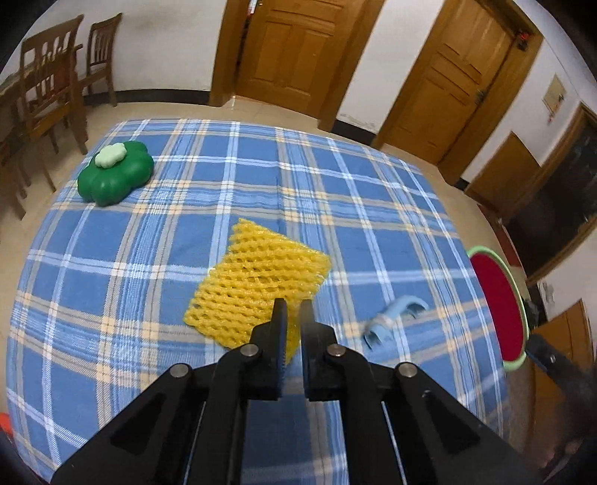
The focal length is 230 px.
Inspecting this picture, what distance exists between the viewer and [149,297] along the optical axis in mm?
144

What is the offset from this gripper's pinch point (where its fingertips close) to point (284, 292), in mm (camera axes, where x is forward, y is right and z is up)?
(4, -6, 8)

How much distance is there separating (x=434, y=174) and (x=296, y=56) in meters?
1.599

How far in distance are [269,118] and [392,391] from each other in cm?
179.9

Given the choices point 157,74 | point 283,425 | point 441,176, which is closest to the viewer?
point 283,425

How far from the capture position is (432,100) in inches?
55.65

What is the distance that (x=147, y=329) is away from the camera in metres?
0.131

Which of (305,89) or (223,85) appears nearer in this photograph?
(223,85)

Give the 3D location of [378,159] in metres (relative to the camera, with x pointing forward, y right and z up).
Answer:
(0.356, 0.143, 0.150)

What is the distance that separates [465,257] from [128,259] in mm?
406

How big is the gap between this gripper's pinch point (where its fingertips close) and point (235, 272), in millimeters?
49

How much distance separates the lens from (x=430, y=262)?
24.3cm

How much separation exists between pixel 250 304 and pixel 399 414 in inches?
4.25

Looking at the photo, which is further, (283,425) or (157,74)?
(157,74)

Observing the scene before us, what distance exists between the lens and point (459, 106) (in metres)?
1.378

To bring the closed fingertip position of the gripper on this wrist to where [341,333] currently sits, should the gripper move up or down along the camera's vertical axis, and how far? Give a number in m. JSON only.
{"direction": "down", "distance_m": 0.033}

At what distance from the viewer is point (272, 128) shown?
32.3 centimetres

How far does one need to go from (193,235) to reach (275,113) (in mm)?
1751

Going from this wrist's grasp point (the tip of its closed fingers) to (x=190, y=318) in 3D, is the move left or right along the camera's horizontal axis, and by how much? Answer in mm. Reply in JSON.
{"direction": "left", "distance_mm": 73}

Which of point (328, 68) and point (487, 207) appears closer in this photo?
point (328, 68)

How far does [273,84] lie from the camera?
5.092 feet

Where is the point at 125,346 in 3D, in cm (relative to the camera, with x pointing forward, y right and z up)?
(11.8, -12.0, -7.0)

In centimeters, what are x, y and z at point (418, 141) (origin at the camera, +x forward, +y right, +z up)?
(177.4, 116.3, 99.5)

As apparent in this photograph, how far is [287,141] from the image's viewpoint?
310mm

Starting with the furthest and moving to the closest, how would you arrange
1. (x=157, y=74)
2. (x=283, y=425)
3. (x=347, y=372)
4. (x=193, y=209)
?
(x=157, y=74), (x=193, y=209), (x=283, y=425), (x=347, y=372)

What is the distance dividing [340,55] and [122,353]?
1916 mm

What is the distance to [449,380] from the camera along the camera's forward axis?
0.159 m
